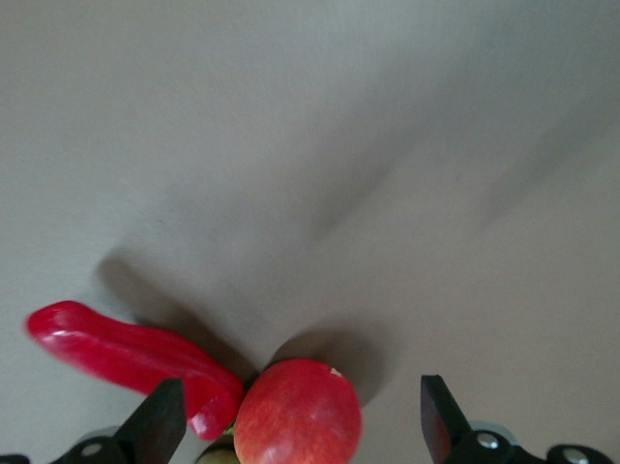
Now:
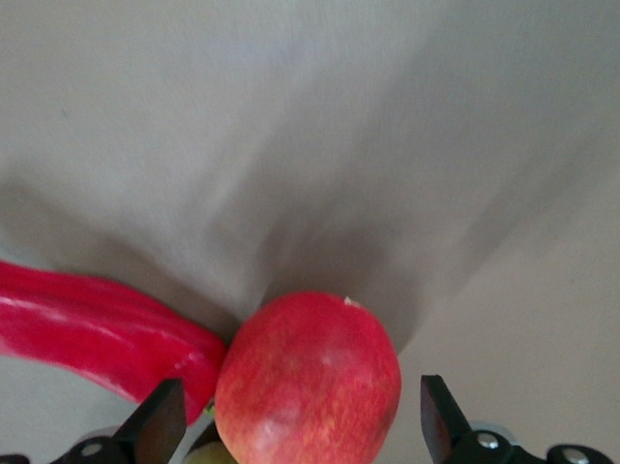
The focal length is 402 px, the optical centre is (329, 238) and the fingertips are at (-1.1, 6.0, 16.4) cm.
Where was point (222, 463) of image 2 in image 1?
out of view
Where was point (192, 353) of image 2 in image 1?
[222, 392]
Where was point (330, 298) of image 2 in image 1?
[322, 368]
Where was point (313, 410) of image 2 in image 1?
[301, 448]
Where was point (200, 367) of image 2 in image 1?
[226, 402]
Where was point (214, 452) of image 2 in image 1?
[222, 457]
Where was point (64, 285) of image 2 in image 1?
[143, 336]
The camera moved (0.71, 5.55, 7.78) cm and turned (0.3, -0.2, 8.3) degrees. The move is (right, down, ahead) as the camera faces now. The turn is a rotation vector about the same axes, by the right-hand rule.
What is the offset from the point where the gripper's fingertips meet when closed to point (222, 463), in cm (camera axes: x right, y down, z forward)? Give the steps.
Match in image 1: out of view, so can't triangulate
Depth by eye ≈ 18.8 cm
Right of the camera ≈ -5.1 cm
Down from the camera ≈ 10.7 cm
From the fingertips = (right, down, depth) − fingertips = (-5.1, 10.7, 18.8) − (-1.1, 6.0, 16.4) = (-4.0, 4.7, 2.4) cm
Between the fingers? no
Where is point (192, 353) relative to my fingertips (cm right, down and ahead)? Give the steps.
Match in image 1: (222, 392)
Lens distortion: small
Without the rotation = (222, 392) rotated by (-0.3, 0.2, -8.3) degrees = (247, 408)
Shift in x = 247 − 192 = 55 px
Pixels from centre = 247 − 329 = -82 px
Depth = (focal length × move right − pixels from centre × move ahead) ÷ shift = (402 × 0.71 − (-82) × 7.78) ÷ 55 = (285.42 − (-637.96)) ÷ 55 = 923.38 ÷ 55 = 16.8 cm
Right of the camera = (x − centre x) × depth ÷ focal length = (192 − 329) × 16.8 ÷ 402 = -5.7 cm
Down from the camera = (y − centre y) × depth ÷ focal length = (353 − 238) × 16.8 ÷ 402 = 4.8 cm
From the fingertips = (right, down, depth) − fingertips = (-5.7, 4.8, 16.8) − (-1.1, 6.0, 16.4) = (-4.6, -1.2, 0.4) cm
Between the fingers? maybe
